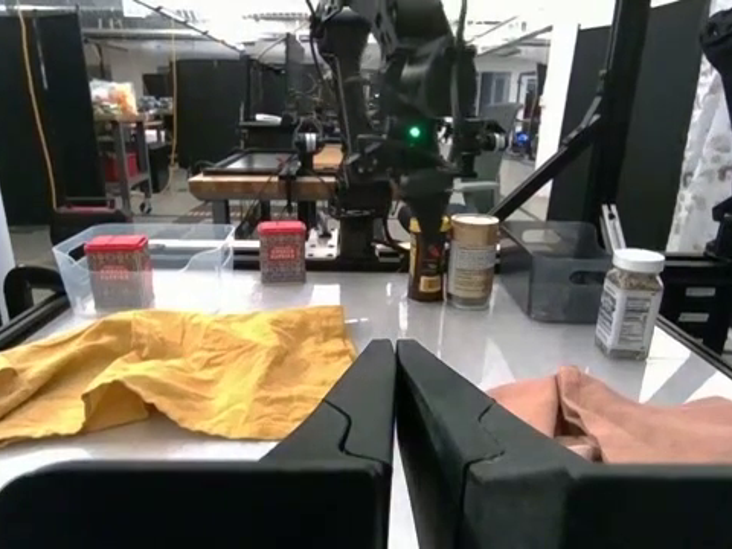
Report the depth value at the white-lidded jar near x=632, y=282. Answer in inches.
Answer: Looks like 18.8 in.
Next: overall length of the white-lidded jar near x=632, y=282. Answer in inches.
Answer: Maybe 4.4 in.
Could you estimate how far the mustard cloth near x=235, y=374 is from the camera in inches?
Answer: 17.8 in or so.
